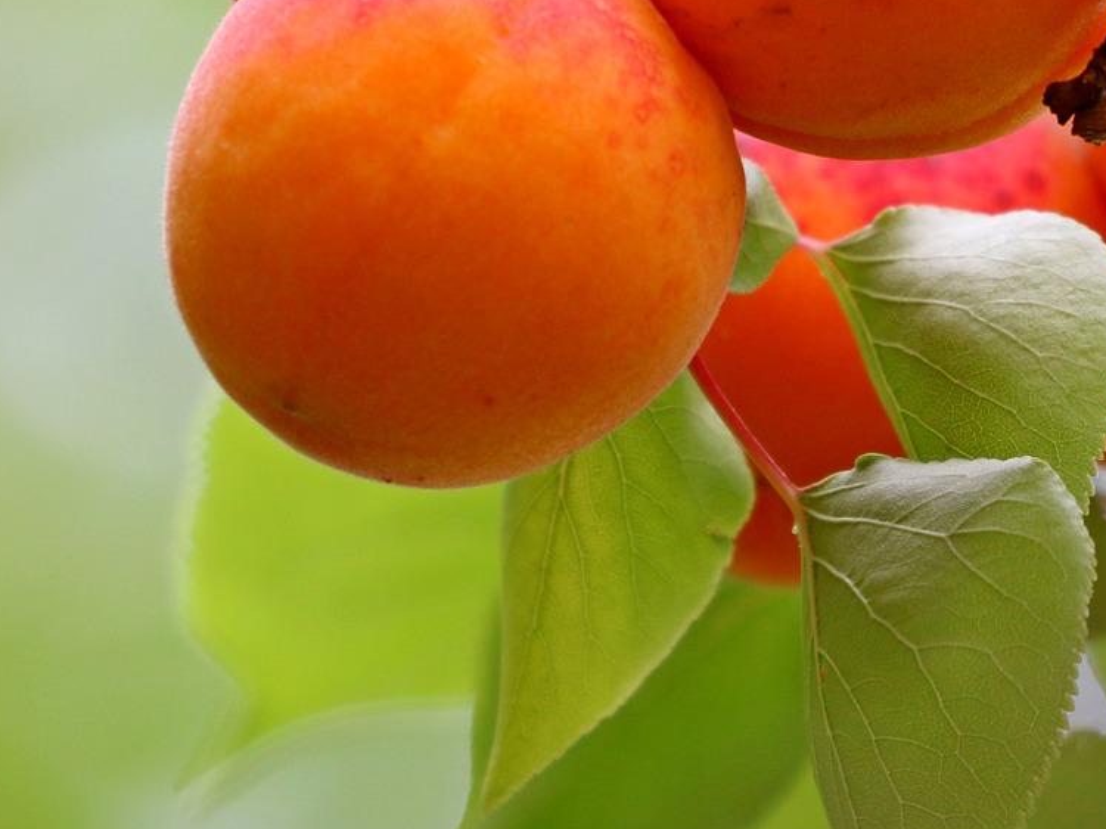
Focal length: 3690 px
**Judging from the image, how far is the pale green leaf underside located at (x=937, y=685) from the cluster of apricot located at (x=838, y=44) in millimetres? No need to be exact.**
53

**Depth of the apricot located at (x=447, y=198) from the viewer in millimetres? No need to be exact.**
271

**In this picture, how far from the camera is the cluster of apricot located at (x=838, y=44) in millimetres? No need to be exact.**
287

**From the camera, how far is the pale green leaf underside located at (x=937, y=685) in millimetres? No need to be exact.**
301

